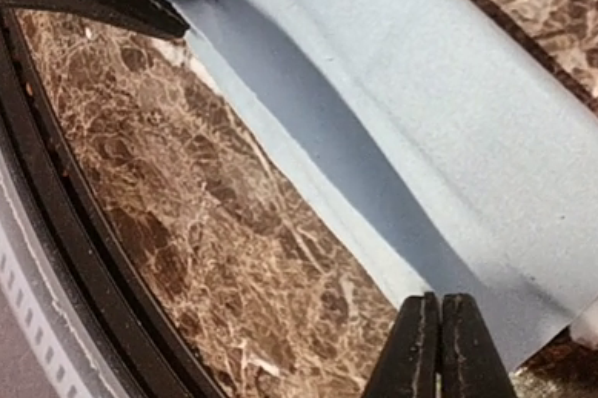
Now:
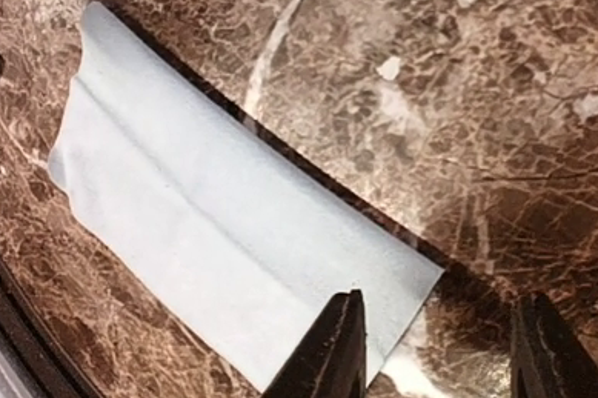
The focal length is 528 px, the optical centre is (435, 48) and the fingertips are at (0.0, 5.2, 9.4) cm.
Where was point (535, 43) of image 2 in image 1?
out of view
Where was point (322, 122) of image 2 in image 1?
[554, 5]
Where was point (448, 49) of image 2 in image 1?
out of view
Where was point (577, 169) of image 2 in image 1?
out of view
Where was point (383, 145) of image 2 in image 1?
out of view
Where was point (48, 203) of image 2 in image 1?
[142, 74]
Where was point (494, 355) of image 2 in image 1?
out of view
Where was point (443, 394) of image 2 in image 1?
out of view
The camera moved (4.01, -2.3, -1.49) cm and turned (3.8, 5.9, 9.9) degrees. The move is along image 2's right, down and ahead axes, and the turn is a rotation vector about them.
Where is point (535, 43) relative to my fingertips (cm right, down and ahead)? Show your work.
In image 1: out of view, so can't triangulate
Estimated depth ≈ 11.3 cm
Right of the camera = (x − centre x) × depth / focal length = (535 − 435) × 11.3 / 528 = 2.1 cm
Down from the camera = (y − centre y) × depth / focal length = (43 − 48) × 11.3 / 528 = -0.1 cm
Offset = (right, down, depth) − fingertips = (2.1, -0.1, 11.3) − (0.0, 5.2, 9.4) = (2.1, -5.3, 1.9) cm
Is that point where the fingertips would close? no
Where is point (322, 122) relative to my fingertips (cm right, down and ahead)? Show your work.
In image 1: (554, 5)
Lens distortion: small
With the camera's turn undone = (554, 5) rotated by (-3.8, -5.9, -9.9) degrees = (492, 26)
Parallax in x = 492 − 322 = 170 px
Pixels from centre = 492 − 435 = 57 px
Depth = (focal length × move right − pixels from centre × move ahead) / parallax = (528 × 4.01 − 57 × (-1.49)) / 170 = (2117.28 − (-84.93)) / 170 = 2202.21 / 170 = 13.0 cm
Right of the camera = (x − centre x) × depth / focal length = (322 − 435) × 13.0 / 528 = -2.8 cm
Down from the camera = (y − centre y) × depth / focal length = (122 − 48) × 13.0 / 528 = 1.8 cm
Offset = (right, down, depth) − fingertips = (-2.8, 1.8, 13.0) − (0.0, 5.2, 9.4) = (-2.8, -3.4, 3.6) cm
Is that point where the fingertips would close? no
